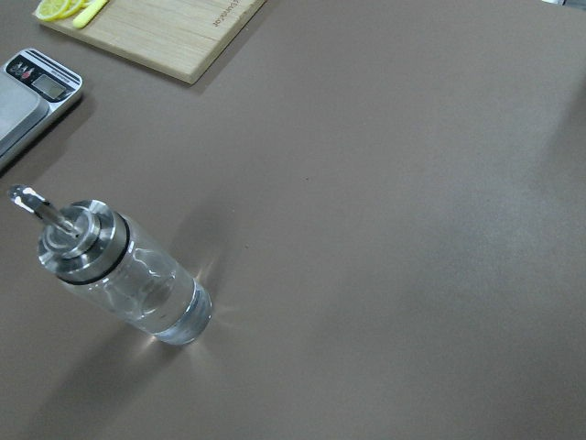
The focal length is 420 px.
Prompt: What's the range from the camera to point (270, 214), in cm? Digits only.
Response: 43.3

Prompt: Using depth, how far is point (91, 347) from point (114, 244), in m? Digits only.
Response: 0.197

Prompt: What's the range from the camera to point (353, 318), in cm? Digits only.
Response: 37.1

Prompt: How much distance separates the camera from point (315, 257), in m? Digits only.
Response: 0.403

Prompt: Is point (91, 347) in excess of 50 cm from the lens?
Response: No.

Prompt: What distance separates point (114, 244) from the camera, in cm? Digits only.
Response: 25.6

